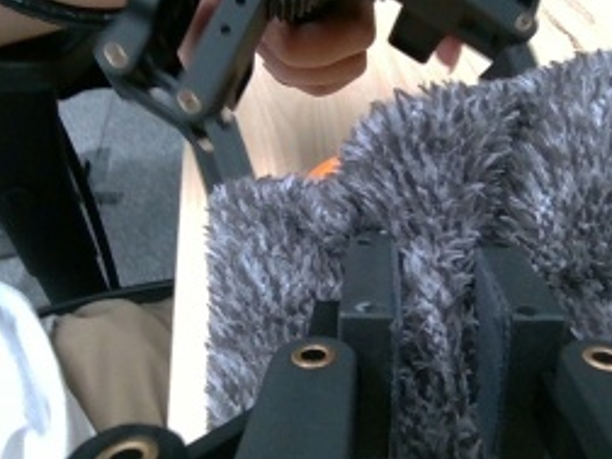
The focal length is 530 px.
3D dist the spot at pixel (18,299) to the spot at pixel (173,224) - 96.1 cm
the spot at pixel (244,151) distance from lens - 14.8 cm
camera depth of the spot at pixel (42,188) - 44.7 cm
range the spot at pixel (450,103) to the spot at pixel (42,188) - 42.8 cm
